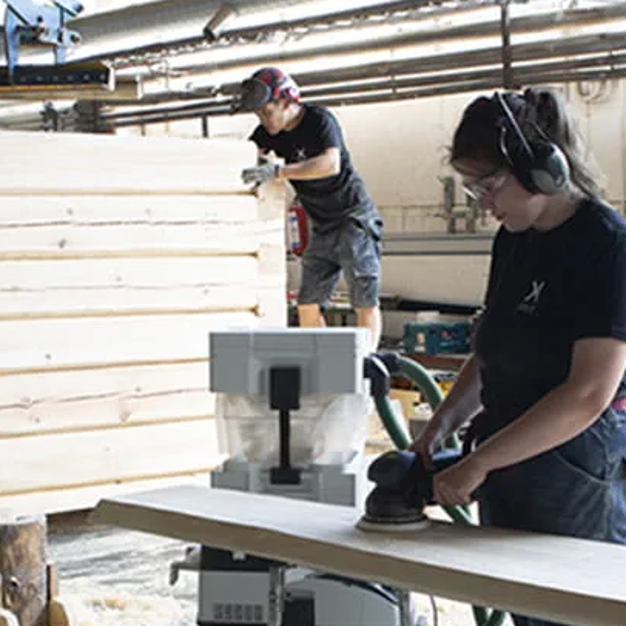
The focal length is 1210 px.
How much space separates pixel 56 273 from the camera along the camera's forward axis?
5.31m

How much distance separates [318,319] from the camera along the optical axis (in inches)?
248

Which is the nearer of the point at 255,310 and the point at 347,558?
the point at 347,558

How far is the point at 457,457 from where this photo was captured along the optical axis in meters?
2.57

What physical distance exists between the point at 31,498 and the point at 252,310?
4.48 ft

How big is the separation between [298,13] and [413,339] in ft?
11.2

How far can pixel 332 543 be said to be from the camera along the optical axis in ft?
7.40

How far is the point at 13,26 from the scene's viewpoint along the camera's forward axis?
551cm

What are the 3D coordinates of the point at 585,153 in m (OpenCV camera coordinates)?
(0.55, -0.32, 2.43)

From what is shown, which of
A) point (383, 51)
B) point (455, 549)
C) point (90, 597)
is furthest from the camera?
point (383, 51)

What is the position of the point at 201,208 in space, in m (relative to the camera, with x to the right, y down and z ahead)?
(-0.52, -0.49, 5.64)

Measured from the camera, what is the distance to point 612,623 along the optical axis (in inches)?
72.8

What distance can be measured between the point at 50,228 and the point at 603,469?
3.45 metres

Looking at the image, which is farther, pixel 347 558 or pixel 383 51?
pixel 383 51

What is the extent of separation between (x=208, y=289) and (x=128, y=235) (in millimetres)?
482

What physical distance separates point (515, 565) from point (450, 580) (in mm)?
119

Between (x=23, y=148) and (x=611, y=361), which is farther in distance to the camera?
(x=23, y=148)

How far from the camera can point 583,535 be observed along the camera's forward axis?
237 centimetres

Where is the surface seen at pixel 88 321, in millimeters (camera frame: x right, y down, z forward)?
(-1006, 38, 5399)

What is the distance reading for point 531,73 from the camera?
8642 mm

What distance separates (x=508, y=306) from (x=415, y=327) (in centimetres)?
661

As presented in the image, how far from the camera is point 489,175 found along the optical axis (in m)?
2.37

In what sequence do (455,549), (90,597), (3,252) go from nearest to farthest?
(455,549), (90,597), (3,252)
